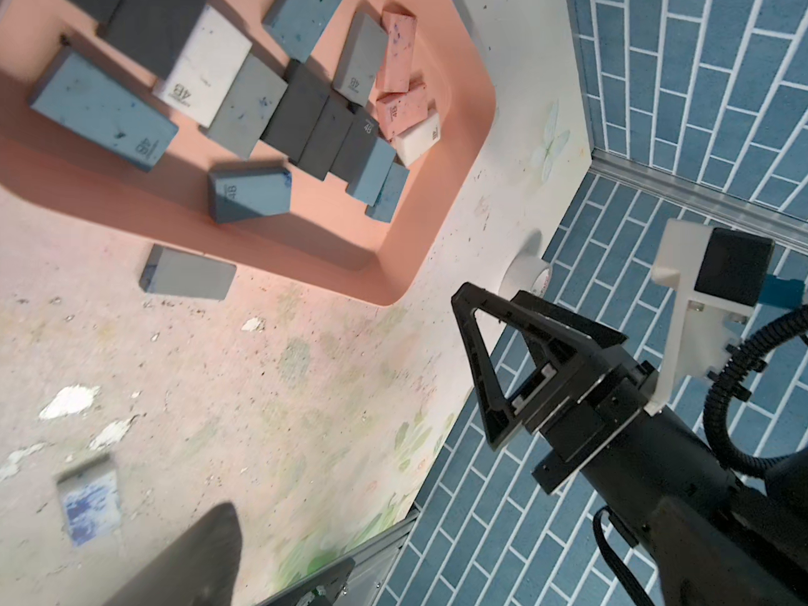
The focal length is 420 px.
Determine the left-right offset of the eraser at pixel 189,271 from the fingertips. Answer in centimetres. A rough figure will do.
Left: 14 centimetres.
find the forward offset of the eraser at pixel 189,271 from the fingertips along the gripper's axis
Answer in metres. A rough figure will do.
0.14 metres.
